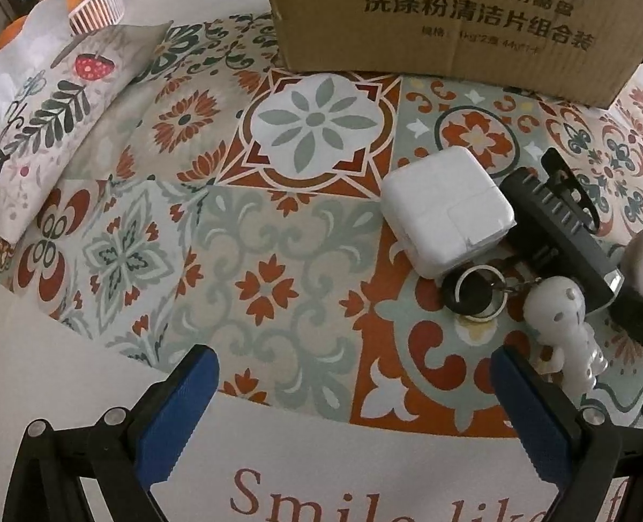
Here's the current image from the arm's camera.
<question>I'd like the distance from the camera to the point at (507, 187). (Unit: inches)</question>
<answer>About 4.6 in.</answer>
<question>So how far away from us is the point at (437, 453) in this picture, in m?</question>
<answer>About 0.112 m.</answer>
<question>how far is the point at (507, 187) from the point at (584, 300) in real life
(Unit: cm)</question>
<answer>About 5.8 cm.</answer>
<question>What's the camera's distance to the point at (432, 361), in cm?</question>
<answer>About 12.5 cm.</answer>
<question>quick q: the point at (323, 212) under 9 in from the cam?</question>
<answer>Yes.</answer>
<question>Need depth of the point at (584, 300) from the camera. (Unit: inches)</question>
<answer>About 4.0 in.</answer>
